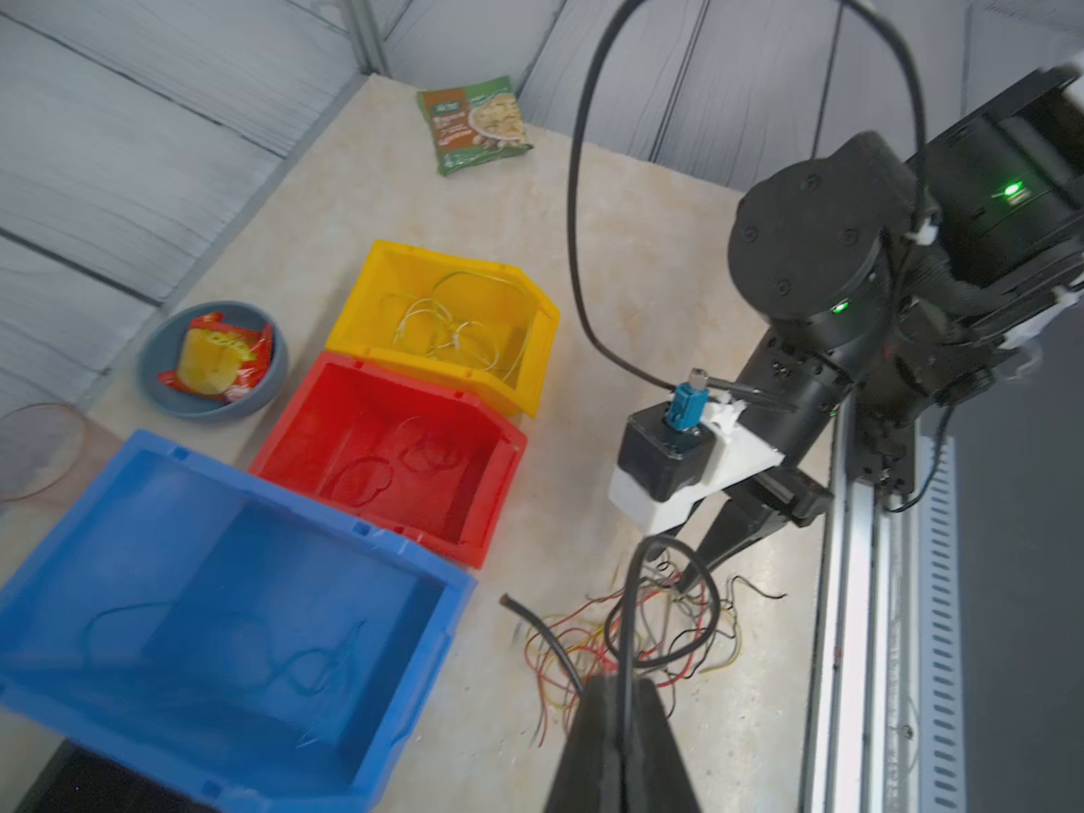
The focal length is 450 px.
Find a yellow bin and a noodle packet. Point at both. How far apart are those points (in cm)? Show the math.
Yellow bin: pixel (452, 320), depth ≈ 48.2 cm
Noodle packet: pixel (475, 116), depth ≈ 60.1 cm
Offset in the image plane ≈ 28.0 cm
Depth offset = 60.1 - 48.2 = 11.9 cm
Total distance = √(offset in the image plane² + depth offset²) = √(28.0² + 11.9²) = 30.4 cm
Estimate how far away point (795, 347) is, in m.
0.226
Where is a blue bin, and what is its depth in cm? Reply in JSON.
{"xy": [221, 631], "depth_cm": 35.7}
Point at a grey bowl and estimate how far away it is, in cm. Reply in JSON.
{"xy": [158, 357], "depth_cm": 40.6}
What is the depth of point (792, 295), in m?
0.164
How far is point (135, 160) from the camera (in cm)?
42.9
